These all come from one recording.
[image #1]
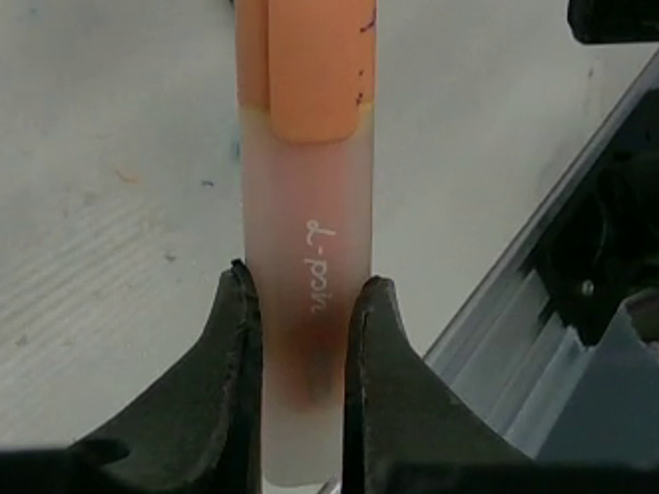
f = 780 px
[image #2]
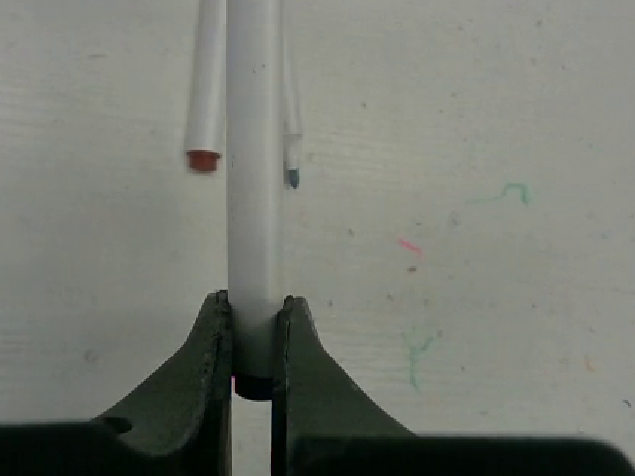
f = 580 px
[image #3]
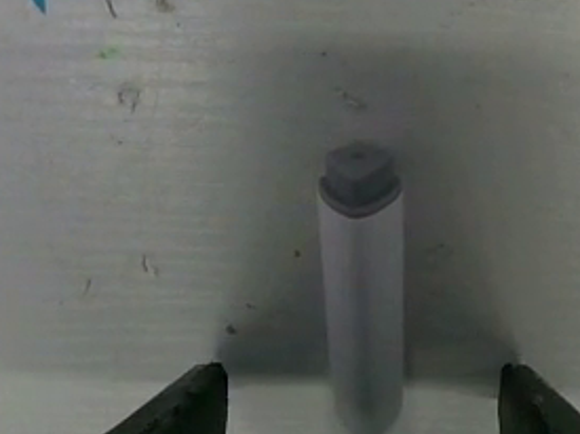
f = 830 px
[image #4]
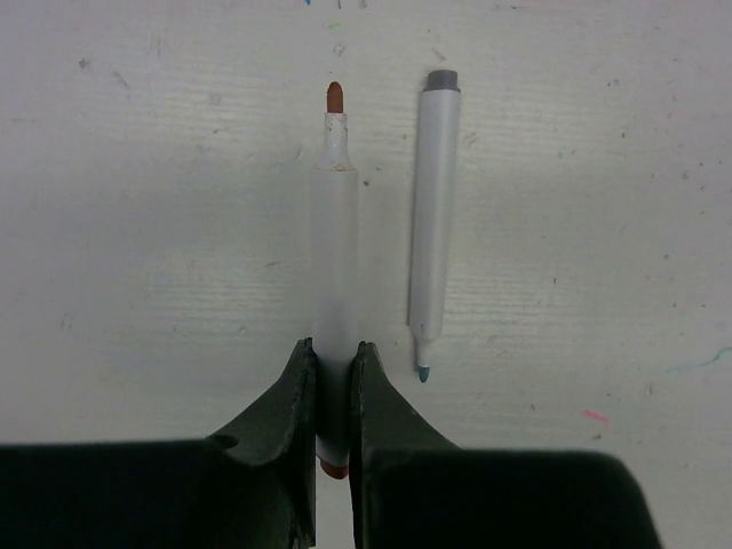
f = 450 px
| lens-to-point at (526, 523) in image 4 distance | 3.0 cm. |
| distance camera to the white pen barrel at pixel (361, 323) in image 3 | 14.1 cm. |
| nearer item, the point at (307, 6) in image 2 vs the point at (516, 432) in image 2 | The point at (307, 6) in image 2. |
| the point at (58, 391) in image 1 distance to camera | 25.7 cm. |
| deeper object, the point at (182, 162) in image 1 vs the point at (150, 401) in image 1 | The point at (182, 162) in image 1. |
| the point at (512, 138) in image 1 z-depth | 42.2 cm. |
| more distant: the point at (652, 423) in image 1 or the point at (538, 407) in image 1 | The point at (652, 423) in image 1. |
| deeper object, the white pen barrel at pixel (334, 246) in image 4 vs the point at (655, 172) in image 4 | The point at (655, 172) in image 4. |
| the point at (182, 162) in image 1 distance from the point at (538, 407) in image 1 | 23.6 cm. |
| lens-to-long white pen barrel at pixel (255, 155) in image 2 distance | 12.2 cm. |
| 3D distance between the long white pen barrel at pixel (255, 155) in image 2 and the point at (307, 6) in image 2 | 13.8 cm. |
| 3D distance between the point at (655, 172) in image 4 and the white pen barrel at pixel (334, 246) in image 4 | 13.0 cm. |
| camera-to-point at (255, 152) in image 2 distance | 12.2 cm. |
